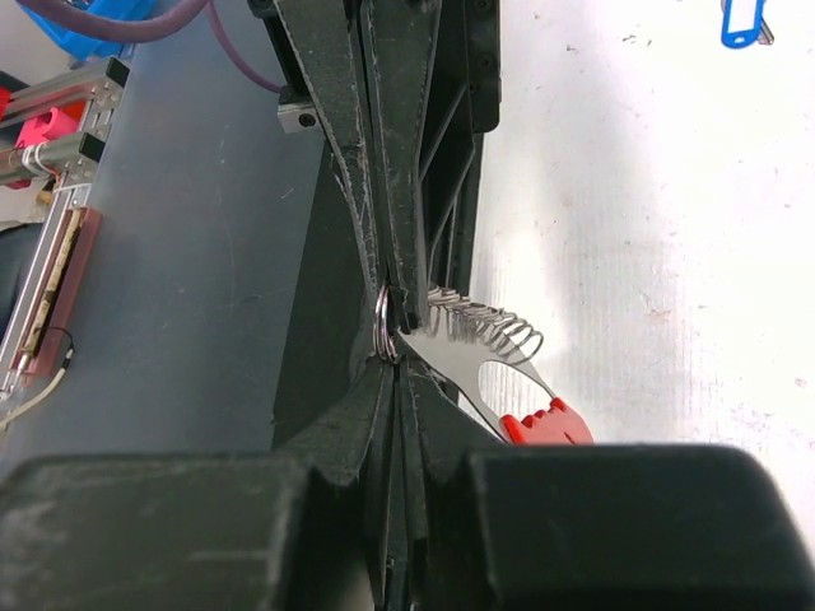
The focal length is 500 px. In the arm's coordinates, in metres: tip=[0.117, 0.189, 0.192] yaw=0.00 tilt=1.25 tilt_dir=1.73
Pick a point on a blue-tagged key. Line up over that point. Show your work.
Blue-tagged key: pixel (743, 24)
Going straight down, the gripper lands at: (530, 429)
Offset right in the picture ≈ 0.166 m
Offset up in the picture ≈ 0.261 m
Picture right, in the arm's axes = (cos(yaw), sin(yaw)) = (cos(0.00), sin(0.00)) = (1.000, 0.000)
Picture up, in the arm's axes = (-sin(yaw), cos(yaw)) = (0.000, 1.000)
Move = offset right × picture right + offset up × picture up = 0.166 × (1.000, 0.000) + 0.261 × (0.000, 1.000) = (0.166, 0.261) m
New position = tip + move = (0.117, 0.189) + (0.166, 0.261) = (0.283, 0.450) m
Distance to move = √(0.166² + 0.261²) = 0.309 m
Lined up to begin with (within 0.02 m)? 0.309 ≥ 0.02, so no
